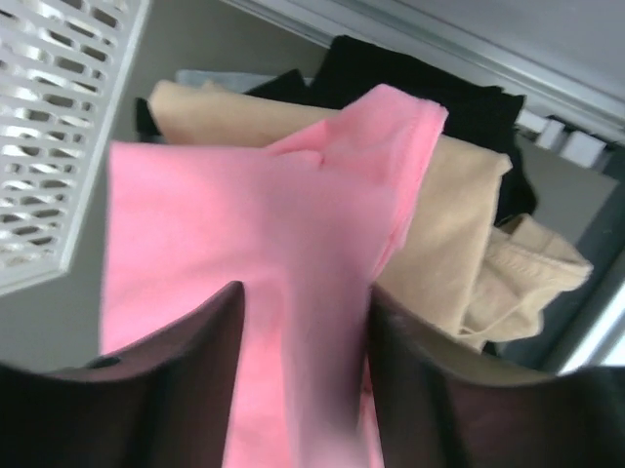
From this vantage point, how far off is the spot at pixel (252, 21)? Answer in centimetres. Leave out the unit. 26.6
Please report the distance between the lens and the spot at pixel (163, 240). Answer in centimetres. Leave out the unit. 17.8
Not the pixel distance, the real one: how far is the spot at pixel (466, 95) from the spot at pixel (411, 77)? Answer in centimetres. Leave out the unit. 3.5
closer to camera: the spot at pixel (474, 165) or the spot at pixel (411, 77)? spot at pixel (474, 165)
